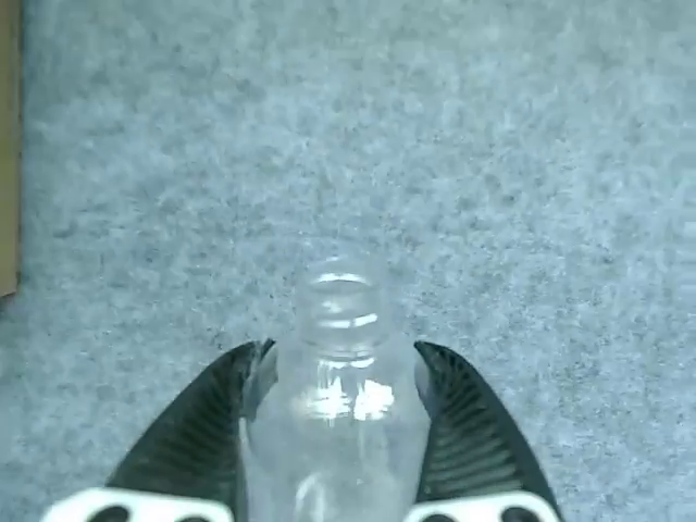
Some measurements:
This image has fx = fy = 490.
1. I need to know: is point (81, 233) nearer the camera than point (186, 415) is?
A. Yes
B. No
B. No
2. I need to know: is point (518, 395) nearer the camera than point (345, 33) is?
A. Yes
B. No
B. No
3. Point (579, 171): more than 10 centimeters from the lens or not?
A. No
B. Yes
B. Yes
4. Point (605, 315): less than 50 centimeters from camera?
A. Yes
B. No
A. Yes
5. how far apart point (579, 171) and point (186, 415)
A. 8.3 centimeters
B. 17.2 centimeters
B. 17.2 centimeters
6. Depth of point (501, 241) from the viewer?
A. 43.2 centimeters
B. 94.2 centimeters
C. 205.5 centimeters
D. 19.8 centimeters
D. 19.8 centimeters
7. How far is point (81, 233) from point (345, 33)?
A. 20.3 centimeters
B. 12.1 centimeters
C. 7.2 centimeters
B. 12.1 centimeters
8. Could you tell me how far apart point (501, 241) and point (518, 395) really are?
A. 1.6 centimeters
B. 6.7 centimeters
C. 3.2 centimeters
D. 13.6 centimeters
B. 6.7 centimeters
